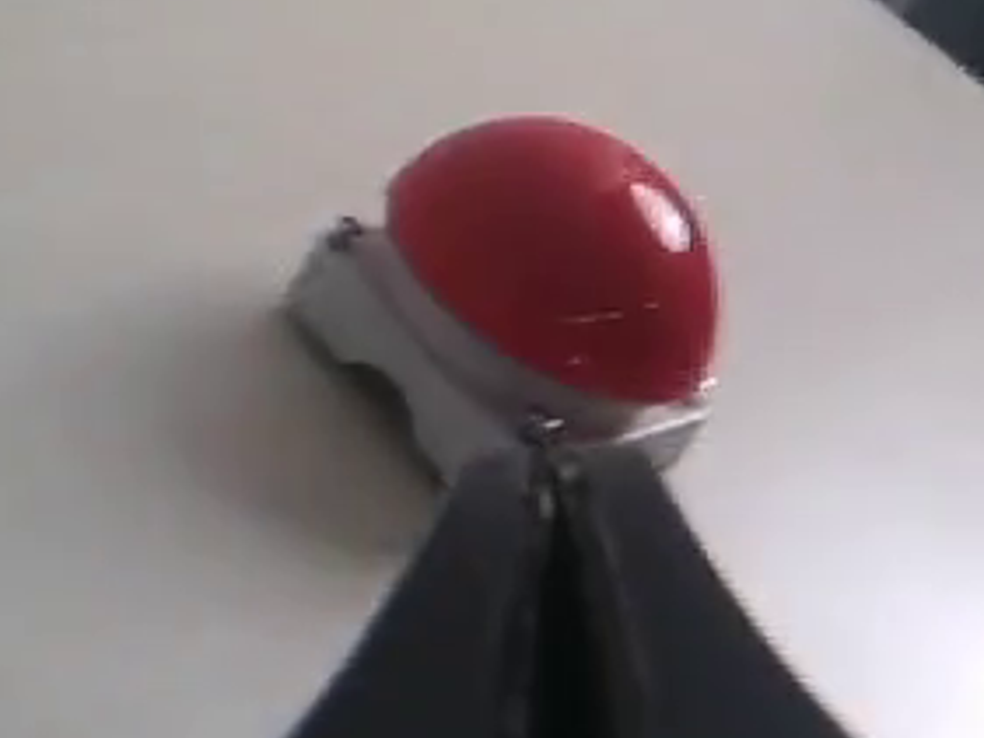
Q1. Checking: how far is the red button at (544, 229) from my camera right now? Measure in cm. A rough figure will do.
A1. 40

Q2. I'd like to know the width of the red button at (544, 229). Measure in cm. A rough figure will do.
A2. 8

